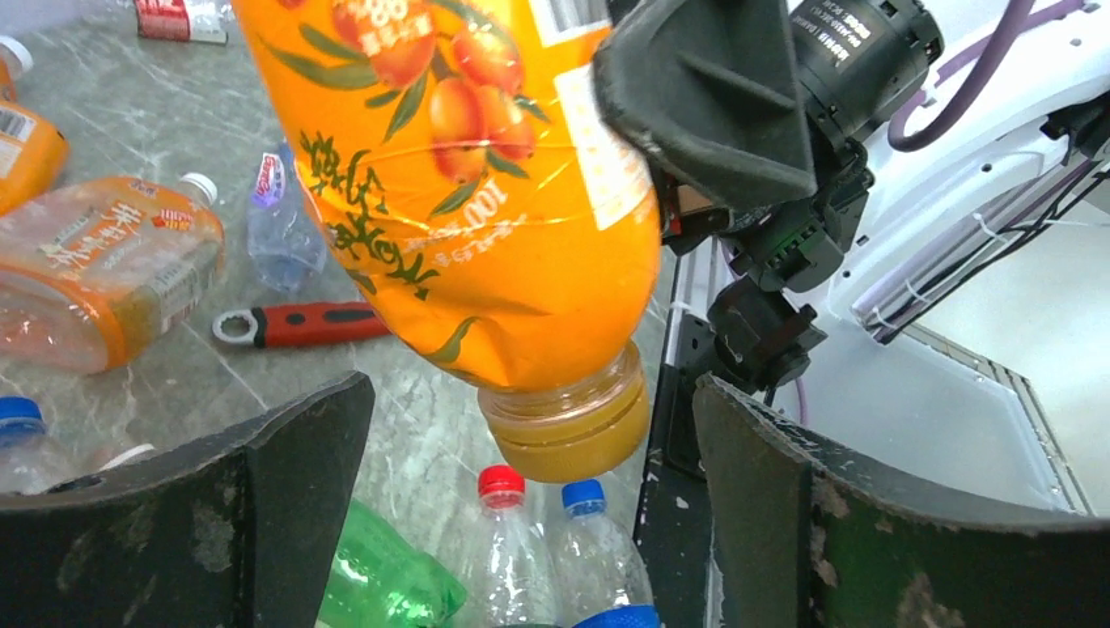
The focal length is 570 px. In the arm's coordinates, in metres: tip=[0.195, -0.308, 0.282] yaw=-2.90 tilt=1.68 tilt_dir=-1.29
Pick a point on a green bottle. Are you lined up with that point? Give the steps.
Green bottle: at (390, 589)
Spot straight below the gripper: (530, 383)
Gap right in the image ≈ -0.010 m
Gap up in the image ≈ 0.017 m, ignoring height (the point only appears below the landing spot because of the viewpoint)
Image right, in the arm's axes = (cos(yaw), sin(yaw)) = (cos(-2.90), sin(-2.90)) = (-0.971, -0.239)
Image up, in the arm's axes = (-sin(yaw), cos(yaw)) = (0.239, -0.971)
Move = gap right × image right + gap up × image up = -0.010 × (-0.971, -0.239) + 0.017 × (0.239, -0.971) = (0.014, -0.014) m
New position = tip + move = (0.195, -0.308) + (0.014, -0.014) = (0.209, -0.322) m
Length of the move = √(0.014² + (-0.014)²) = 0.01980 m
Lined up (within 0.02 m)? 0.01980 < 0.02, so yes
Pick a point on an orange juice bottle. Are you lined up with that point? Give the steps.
Orange juice bottle: at (475, 183)
Spot straight below the gripper: (530, 383)
Gap right in the image ≈ -0.029 m
Gap up in the image ≈ -0.013 m, ignoring height (the point only appears above the landing spot because of the viewpoint)
Image right, in the arm's axes = (cos(yaw), sin(yaw)) = (cos(-2.90), sin(-2.90)) = (-0.971, -0.239)
Image up, in the arm's axes = (-sin(yaw), cos(yaw)) = (0.239, -0.971)
Move = gap right × image right + gap up × image up = -0.029 × (-0.971, -0.239) + (-0.013) × (0.239, -0.971) = (0.025, 0.020) m
New position = tip + move = (0.195, -0.308) + (0.025, 0.020) = (0.220, -0.288) m
Length of the move = √(0.025² + 0.020²) = 0.032 m
Lined up (within 0.02 m)? 0.032 ≥ 0.02, so no
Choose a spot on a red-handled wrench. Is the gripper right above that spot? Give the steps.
Red-handled wrench: at (306, 323)
Spot straight below the gripper: (530, 383)
Gap right in the image ≈ -0.111 m
Gap up in the image ≈ 0.211 m
Image right, in the arm's axes = (cos(yaw), sin(yaw)) = (cos(-2.90), sin(-2.90)) = (-0.971, -0.239)
Image up, in the arm's axes = (-sin(yaw), cos(yaw)) = (0.239, -0.971)
Move = gap right × image right + gap up × image up = -0.111 × (-0.971, -0.239) + 0.211 × (0.239, -0.971) = (0.158, -0.178) m
New position = tip + move = (0.195, -0.308) + (0.158, -0.178) = (0.353, -0.486) m
Length of the move = √(0.158² + (-0.178)²) = 0.238 m
Lined up (within 0.02 m)? 0.238 ≥ 0.02, so no
